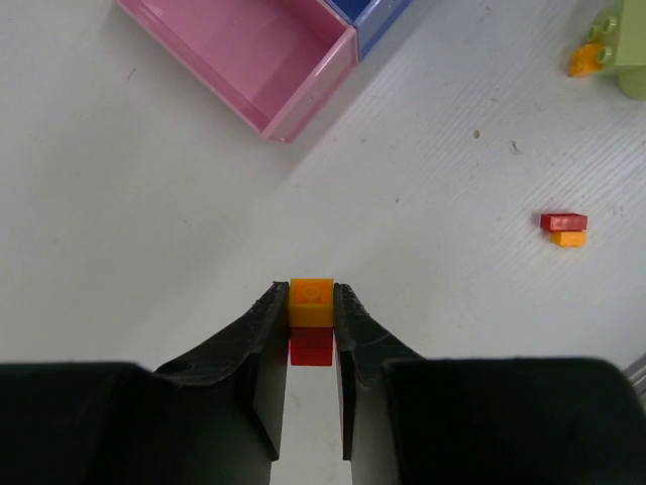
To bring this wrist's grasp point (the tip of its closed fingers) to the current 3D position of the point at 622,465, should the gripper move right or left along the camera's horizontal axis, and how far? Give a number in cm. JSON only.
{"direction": "right", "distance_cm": 3.0}

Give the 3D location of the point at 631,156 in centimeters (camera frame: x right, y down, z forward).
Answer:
(20.8, -6.3, 26.6)

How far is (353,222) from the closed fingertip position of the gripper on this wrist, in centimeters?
15.2

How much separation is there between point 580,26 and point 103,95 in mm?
336

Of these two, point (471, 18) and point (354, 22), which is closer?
point (354, 22)

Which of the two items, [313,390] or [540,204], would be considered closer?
[313,390]

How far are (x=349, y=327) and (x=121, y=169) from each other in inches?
10.90

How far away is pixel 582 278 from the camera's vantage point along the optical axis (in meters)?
0.29

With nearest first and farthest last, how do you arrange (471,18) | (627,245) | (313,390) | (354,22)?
(313,390) < (354,22) < (471,18) < (627,245)

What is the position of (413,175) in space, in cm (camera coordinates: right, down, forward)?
(6.3, -5.2, 28.4)

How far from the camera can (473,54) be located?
26.3 cm

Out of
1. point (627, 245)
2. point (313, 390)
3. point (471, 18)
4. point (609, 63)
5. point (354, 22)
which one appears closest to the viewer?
point (313, 390)

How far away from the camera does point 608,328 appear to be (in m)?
0.29

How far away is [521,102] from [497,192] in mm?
62

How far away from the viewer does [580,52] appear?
24.6cm

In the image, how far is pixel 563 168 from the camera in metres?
0.27

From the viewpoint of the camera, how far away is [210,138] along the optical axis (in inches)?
11.53

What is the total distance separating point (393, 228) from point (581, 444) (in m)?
0.27

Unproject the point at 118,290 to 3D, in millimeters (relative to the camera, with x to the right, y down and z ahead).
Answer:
(-173, 35, 328)

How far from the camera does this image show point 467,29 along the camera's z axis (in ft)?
0.85

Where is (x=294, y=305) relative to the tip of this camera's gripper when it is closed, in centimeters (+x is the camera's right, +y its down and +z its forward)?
(-0.4, 0.1, -3.3)

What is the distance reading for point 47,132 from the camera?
305mm

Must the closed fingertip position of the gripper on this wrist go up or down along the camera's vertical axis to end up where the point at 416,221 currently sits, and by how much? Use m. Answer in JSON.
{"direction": "up", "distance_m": 0.036}

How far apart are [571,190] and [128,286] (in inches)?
13.69

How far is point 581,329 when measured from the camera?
295 mm

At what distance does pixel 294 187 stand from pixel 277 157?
0.083 ft
